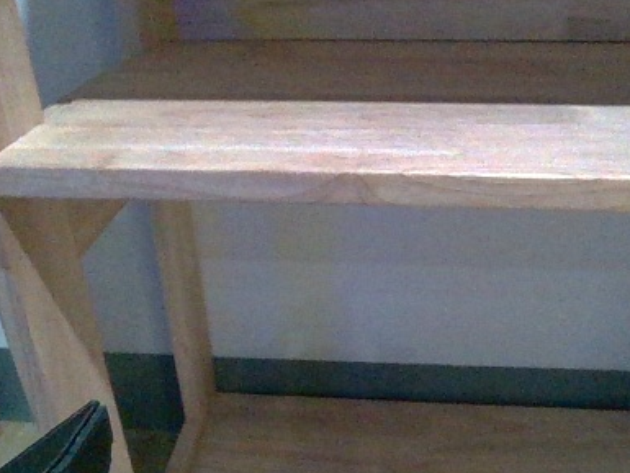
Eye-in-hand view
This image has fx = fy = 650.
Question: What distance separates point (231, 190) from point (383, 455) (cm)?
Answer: about 45.5 cm

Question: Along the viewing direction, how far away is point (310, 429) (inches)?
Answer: about 27.8 in

